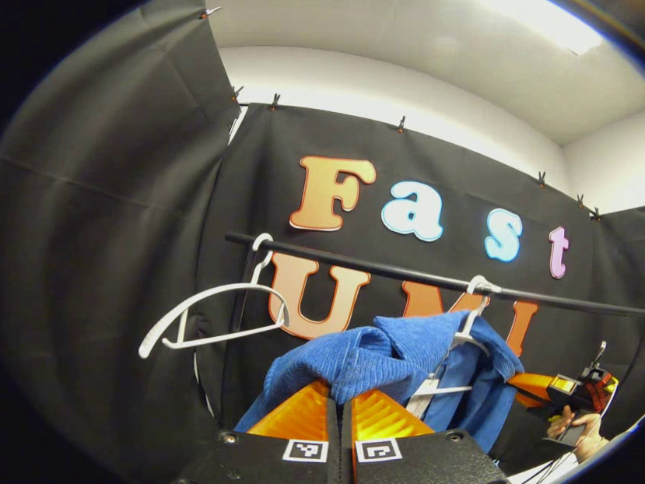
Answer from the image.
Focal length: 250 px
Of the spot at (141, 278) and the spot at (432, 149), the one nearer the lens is the spot at (141, 278).
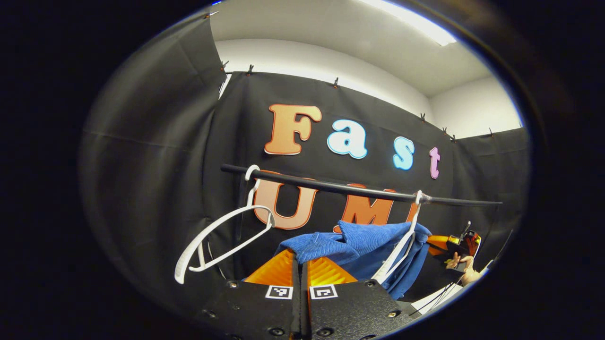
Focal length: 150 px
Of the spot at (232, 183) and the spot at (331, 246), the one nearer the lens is the spot at (331, 246).
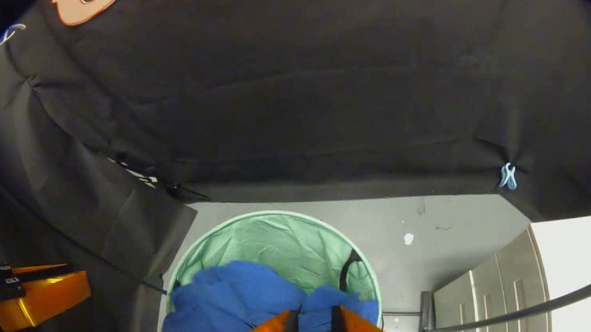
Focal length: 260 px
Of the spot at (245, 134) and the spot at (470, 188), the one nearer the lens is the spot at (245, 134).
